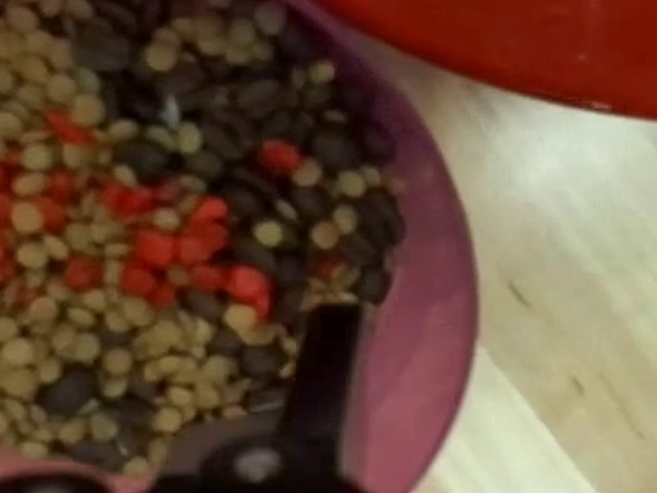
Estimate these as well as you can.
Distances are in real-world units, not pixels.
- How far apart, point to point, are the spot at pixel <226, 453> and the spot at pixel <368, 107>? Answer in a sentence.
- A straight line from the spot at pixel <226, 453> to the spot at pixel <368, 107> would be 103 millimetres long.
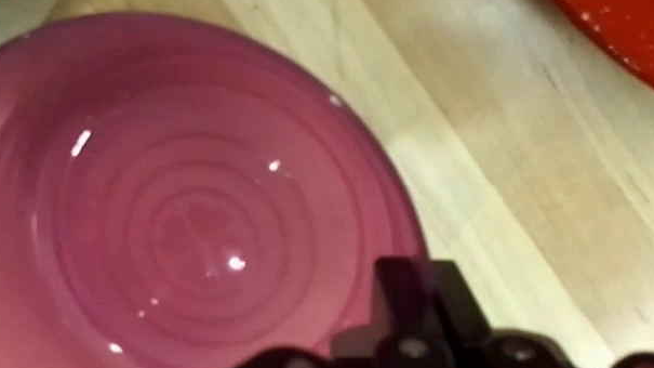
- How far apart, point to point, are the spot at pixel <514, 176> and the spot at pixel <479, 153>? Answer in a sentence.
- A straight line from the spot at pixel <514, 176> to the spot at pixel <479, 153> would be 12 millimetres long.
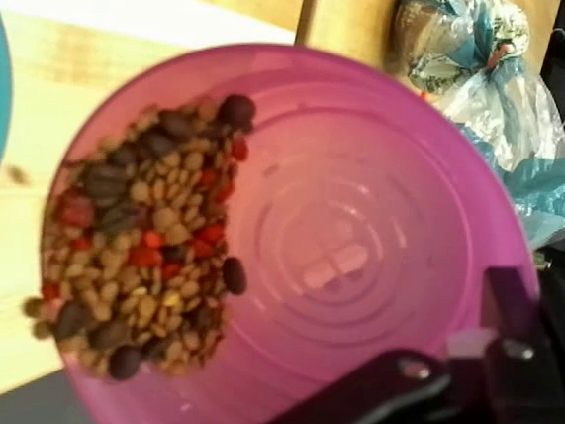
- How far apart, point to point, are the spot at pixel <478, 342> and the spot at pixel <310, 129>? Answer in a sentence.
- A straight line from the spot at pixel <478, 342> to the spot at pixel <310, 129> would be 73 millimetres long.
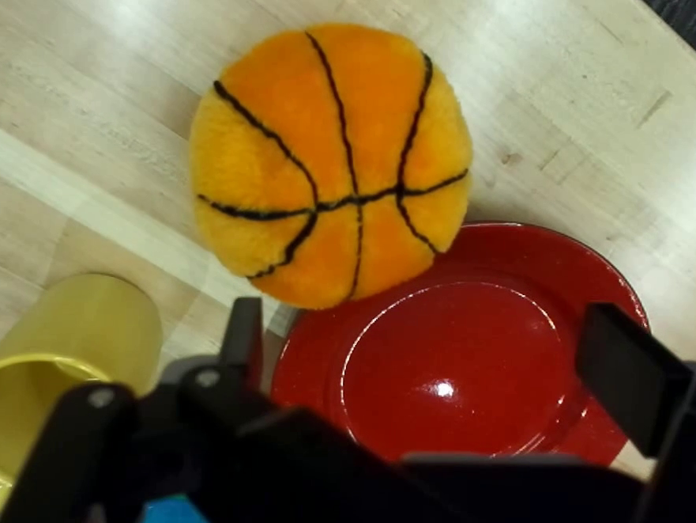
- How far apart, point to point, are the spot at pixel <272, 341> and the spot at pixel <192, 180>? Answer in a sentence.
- A straight line from the spot at pixel <272, 341> to the spot at pixel <192, 180> would be 152 millimetres long.
